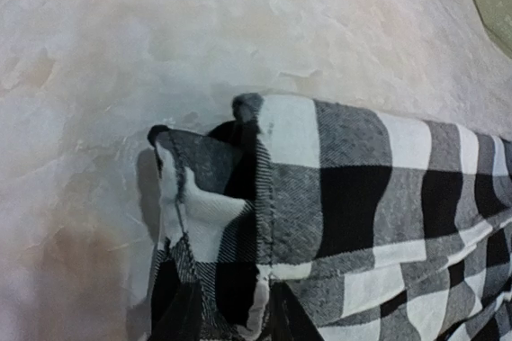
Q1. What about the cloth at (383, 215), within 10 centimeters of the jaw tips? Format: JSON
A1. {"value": true}

